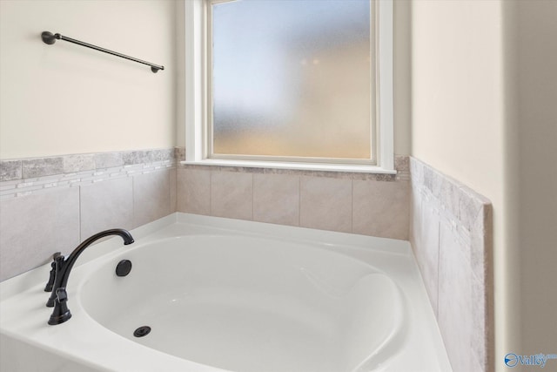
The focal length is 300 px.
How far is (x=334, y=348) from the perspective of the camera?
1.38 metres

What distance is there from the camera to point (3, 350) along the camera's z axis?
0.92m

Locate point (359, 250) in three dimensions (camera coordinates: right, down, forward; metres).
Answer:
(0.45, 0.35, 1.63)

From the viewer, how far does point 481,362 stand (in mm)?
492

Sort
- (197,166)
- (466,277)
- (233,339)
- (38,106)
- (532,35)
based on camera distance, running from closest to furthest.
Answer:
(532,35) → (466,277) → (38,106) → (233,339) → (197,166)

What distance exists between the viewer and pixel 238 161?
82.1 inches

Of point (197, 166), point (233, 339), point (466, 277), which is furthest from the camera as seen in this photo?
point (197, 166)

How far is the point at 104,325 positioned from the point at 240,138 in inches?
53.5

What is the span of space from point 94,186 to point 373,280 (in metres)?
1.44

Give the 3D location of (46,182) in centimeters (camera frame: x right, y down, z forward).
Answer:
(-99, -1, 126)

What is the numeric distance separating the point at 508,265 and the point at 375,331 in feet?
2.50

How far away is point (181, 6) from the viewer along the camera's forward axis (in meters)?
2.03

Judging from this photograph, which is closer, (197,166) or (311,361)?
(311,361)

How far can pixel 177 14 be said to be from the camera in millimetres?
2031

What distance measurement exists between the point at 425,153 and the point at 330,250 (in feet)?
2.39

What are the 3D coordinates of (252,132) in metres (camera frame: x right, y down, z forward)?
(-0.18, -0.38, 2.09)

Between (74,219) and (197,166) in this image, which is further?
(197,166)

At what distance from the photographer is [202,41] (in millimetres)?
2109

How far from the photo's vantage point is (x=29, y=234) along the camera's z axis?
3.94ft

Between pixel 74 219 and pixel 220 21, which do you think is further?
pixel 220 21

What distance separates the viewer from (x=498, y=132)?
0.45 m

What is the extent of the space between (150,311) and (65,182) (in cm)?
82

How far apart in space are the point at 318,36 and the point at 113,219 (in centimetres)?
163
